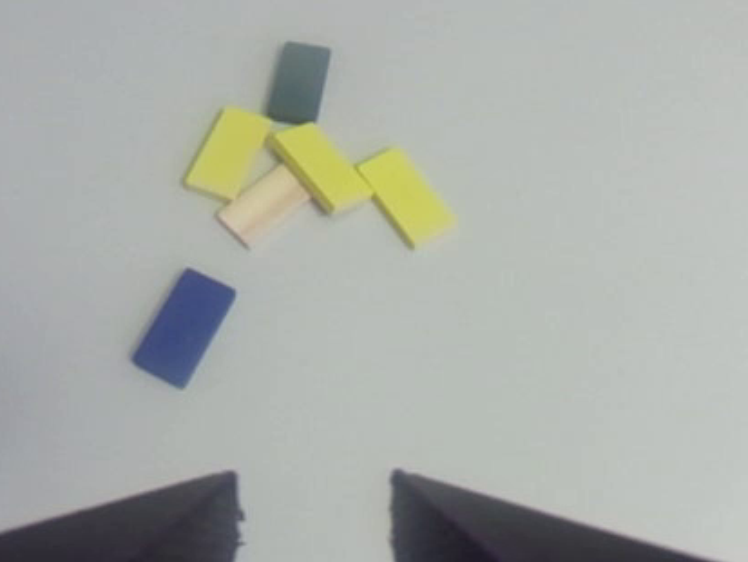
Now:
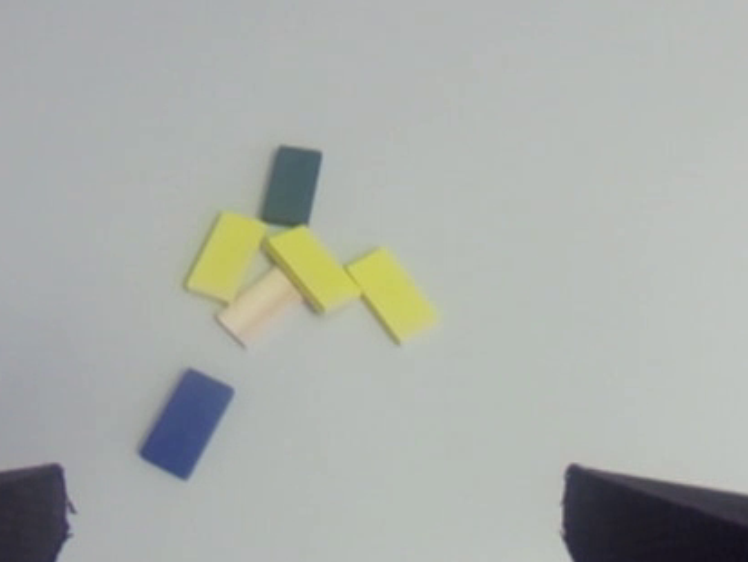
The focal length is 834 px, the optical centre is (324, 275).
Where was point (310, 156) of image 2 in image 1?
[319, 53]
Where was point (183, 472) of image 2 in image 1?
[179, 380]
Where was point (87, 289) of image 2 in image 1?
[79, 185]
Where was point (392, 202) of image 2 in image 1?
[405, 103]
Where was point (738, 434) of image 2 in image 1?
out of view
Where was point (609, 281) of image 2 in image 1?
[631, 194]
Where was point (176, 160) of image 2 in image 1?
[177, 55]
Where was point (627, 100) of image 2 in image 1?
[647, 16]
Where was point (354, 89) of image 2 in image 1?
out of view
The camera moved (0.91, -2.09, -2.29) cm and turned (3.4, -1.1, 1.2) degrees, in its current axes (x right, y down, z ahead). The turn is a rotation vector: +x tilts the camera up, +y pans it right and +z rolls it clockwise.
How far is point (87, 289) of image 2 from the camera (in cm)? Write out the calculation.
Match in image 1: (79, 185)
Lens distortion: too large to triangulate
Depth ≈ 35.1 cm
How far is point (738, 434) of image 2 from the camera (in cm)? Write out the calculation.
Match in image 1: out of view, so can't triangulate
Depth ≈ 33.1 cm
